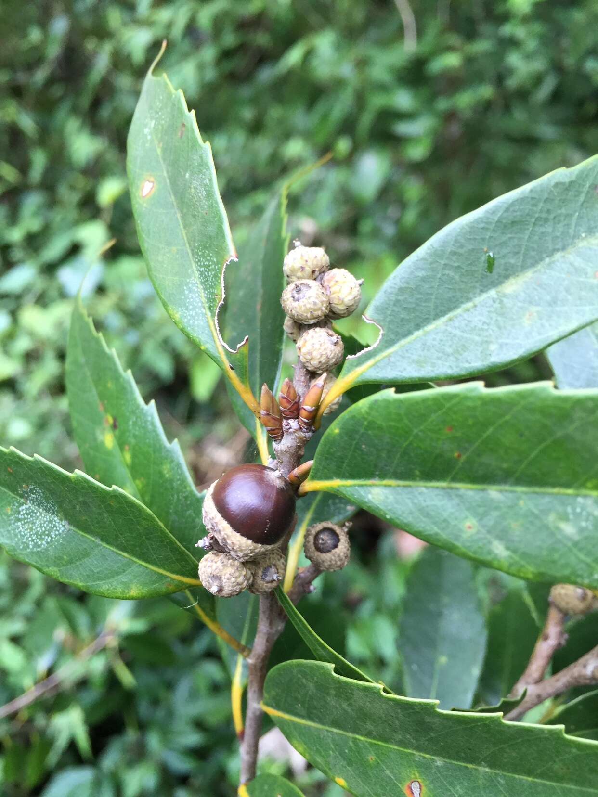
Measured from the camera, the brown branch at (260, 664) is 226 millimetres away.
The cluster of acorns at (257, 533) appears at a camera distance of 187 millimetres.
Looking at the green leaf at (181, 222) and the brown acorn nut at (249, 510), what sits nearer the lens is the brown acorn nut.
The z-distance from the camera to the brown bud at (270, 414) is 200 millimetres.
